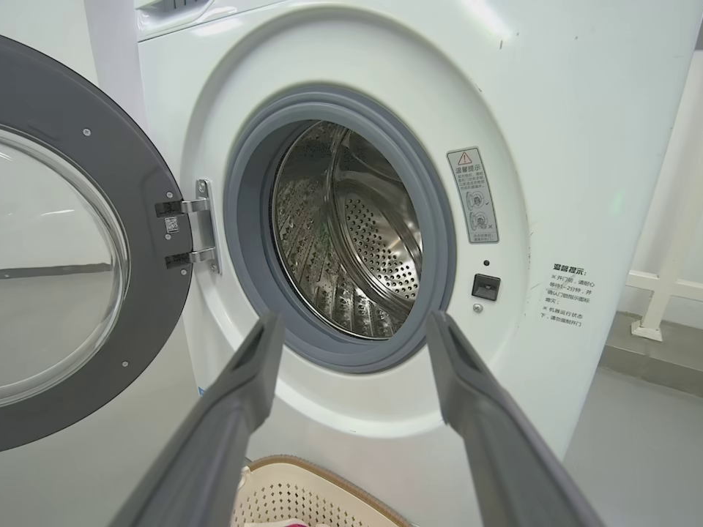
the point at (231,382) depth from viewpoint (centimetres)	7.9
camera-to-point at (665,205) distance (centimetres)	103.9
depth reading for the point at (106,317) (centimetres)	46.0
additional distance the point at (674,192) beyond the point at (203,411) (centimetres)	95.1
